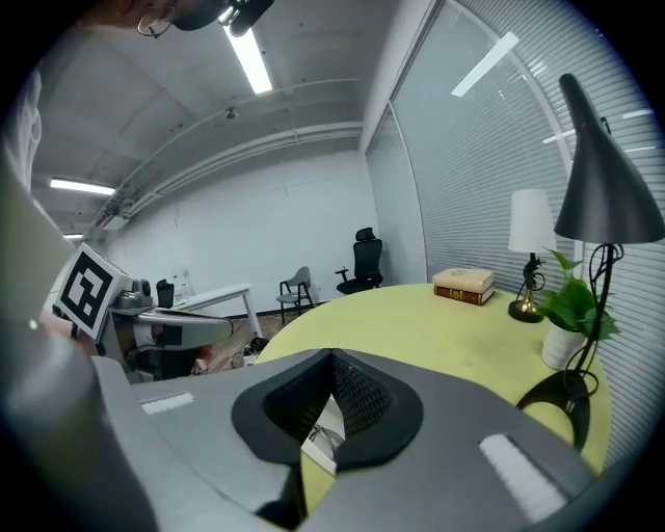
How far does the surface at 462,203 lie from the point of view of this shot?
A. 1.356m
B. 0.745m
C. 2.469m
B.
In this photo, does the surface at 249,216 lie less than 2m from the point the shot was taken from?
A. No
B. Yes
A.
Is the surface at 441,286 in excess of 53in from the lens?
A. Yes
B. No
B.
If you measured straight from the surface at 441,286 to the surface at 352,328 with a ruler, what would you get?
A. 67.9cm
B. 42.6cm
B.
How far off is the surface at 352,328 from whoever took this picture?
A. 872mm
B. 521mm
B.
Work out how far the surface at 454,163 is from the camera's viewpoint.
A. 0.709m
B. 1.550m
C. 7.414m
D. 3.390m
A.
